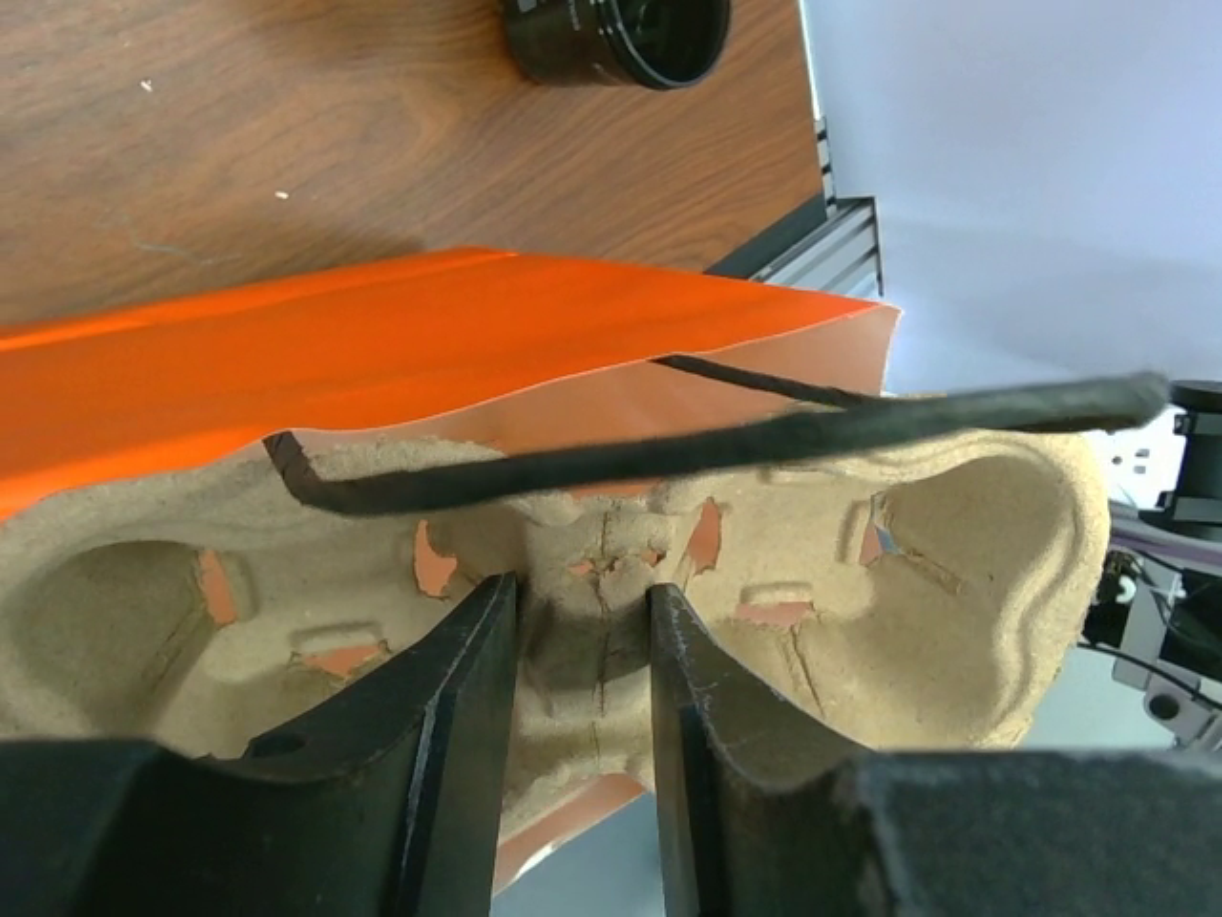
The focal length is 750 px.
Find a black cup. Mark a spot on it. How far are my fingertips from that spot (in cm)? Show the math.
Where the fingertips would meet: pixel (582, 588), depth: about 14.8 cm
Black cup: pixel (566, 42), depth: about 37.4 cm
Forward = object depth - fingertip depth = 37.4 - 14.8 = 22.6 cm
Right of the fingertips: about -2.1 cm
Down from the fingertips: about -23.8 cm
Straight-line distance = sqrt(forward^2 + right^2 + down^2) = sqrt(22.6^2 + (-2.1)^2 + (-23.8)^2) = 32.9 cm
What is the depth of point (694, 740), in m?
0.07
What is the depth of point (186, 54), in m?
0.32
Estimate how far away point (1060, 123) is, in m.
0.56
